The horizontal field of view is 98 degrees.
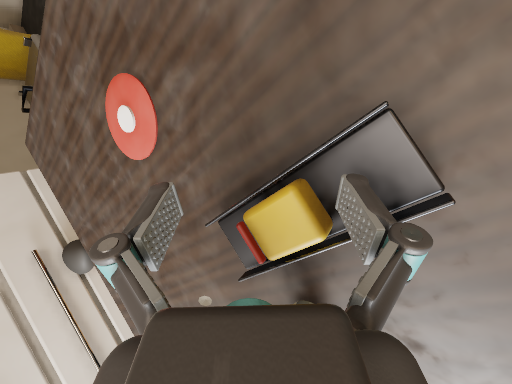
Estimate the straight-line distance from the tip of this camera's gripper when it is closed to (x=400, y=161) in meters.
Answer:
0.090

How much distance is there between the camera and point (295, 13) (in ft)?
0.517

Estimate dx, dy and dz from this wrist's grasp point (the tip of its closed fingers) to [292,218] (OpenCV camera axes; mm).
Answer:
(24, 17, 16)

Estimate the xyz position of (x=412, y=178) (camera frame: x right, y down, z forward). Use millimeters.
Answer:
(96, -8, 137)

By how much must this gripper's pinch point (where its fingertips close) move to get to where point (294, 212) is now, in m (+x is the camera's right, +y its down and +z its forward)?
(0.025, 0.013, 0.014)

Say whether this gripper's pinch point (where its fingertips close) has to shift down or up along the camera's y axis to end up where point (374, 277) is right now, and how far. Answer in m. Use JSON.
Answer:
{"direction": "down", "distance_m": 0.028}

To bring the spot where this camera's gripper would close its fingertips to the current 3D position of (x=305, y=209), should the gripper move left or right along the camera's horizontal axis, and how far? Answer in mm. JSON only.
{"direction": "right", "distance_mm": 32}

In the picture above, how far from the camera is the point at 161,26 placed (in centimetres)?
22.1

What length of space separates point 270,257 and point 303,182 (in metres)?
0.063

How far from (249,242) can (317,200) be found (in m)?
0.060

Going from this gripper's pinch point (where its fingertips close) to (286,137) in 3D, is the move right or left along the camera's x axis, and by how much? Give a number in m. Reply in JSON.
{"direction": "right", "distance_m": 0.024}

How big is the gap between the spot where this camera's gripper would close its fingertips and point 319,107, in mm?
84

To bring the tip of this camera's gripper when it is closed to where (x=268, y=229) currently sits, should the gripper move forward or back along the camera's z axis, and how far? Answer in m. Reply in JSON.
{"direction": "forward", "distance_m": 0.029}

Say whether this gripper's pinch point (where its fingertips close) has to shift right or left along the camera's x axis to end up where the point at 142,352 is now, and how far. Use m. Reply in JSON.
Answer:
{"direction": "left", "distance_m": 0.017}

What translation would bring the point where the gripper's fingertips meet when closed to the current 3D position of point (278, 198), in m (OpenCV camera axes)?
(0.015, 0.003, 0.018)

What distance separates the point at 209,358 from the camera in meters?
0.029

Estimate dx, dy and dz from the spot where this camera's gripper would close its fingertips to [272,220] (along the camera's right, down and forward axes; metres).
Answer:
(0.011, 0.019, 0.025)

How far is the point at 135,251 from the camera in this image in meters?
0.100

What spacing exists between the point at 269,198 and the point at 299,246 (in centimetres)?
4.0

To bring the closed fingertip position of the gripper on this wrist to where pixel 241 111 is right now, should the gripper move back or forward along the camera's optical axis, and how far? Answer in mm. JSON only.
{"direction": "forward", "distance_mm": 64}
